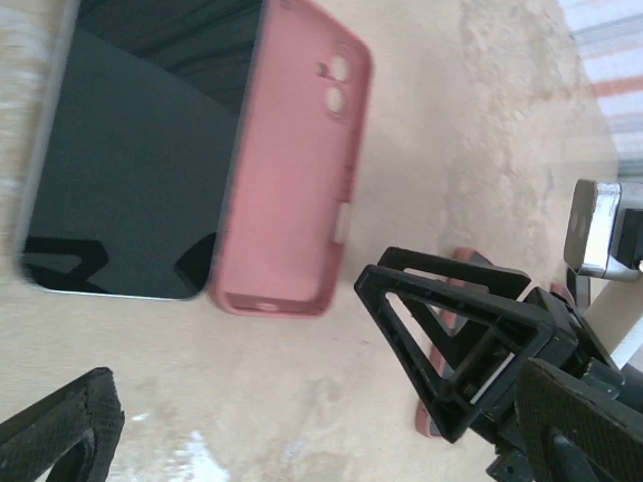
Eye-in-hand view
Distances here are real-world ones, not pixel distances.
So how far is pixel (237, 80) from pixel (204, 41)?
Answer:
0.020 meters
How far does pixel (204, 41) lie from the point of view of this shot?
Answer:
0.165 meters
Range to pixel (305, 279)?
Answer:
0.225 meters
